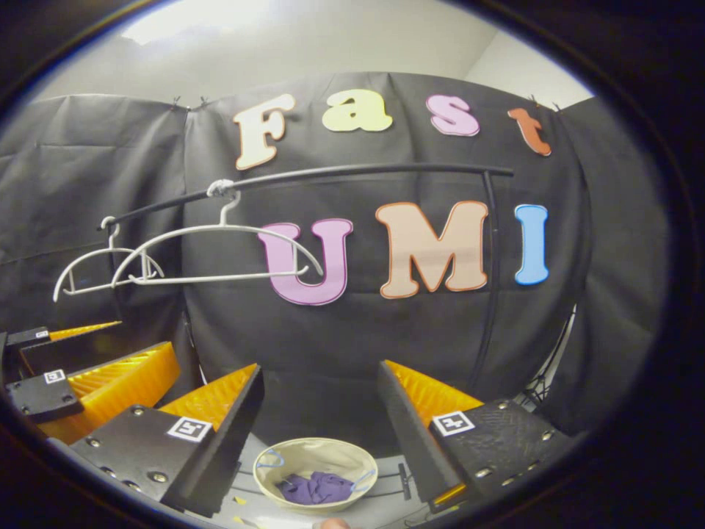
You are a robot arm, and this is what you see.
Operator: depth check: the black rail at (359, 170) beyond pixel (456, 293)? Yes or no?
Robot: No
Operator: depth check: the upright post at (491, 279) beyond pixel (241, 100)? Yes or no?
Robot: No
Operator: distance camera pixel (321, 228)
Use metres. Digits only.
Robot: 0.727
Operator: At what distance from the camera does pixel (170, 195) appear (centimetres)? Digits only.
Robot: 65.8
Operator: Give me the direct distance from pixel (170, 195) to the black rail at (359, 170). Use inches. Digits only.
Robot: 30.3
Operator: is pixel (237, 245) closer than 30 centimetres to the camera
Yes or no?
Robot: No
